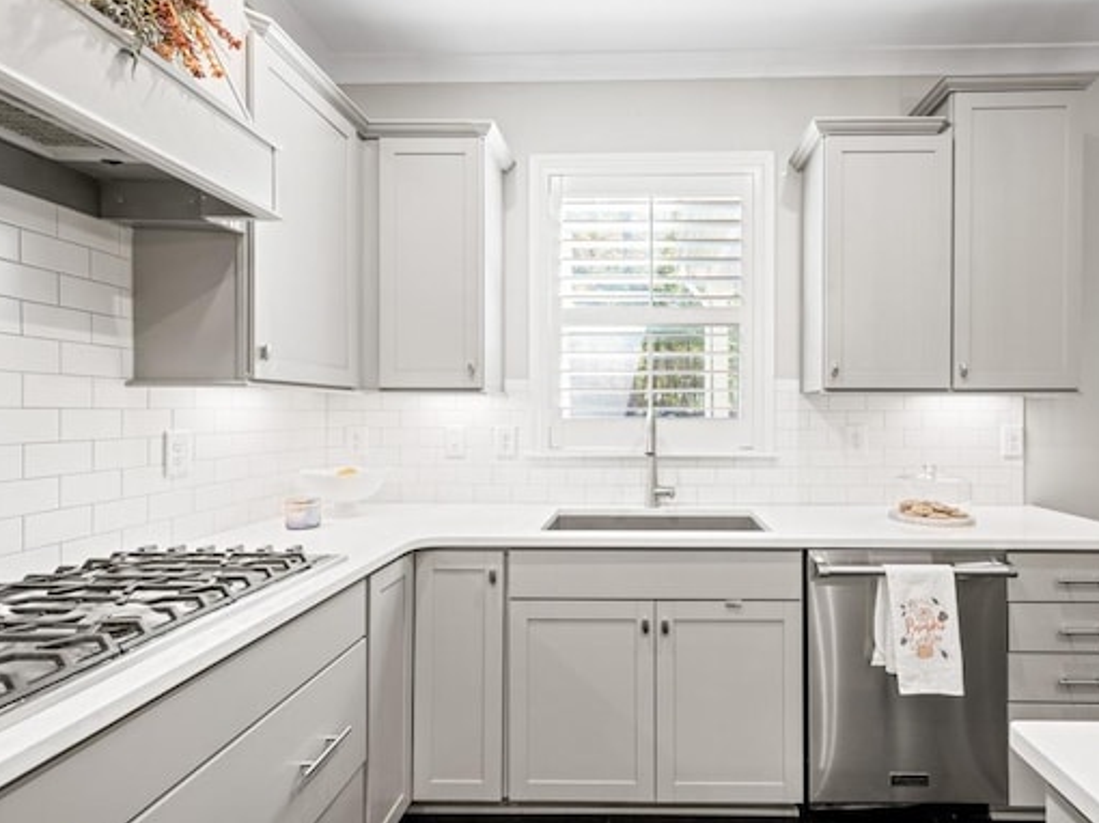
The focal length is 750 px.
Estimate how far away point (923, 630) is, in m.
2.24
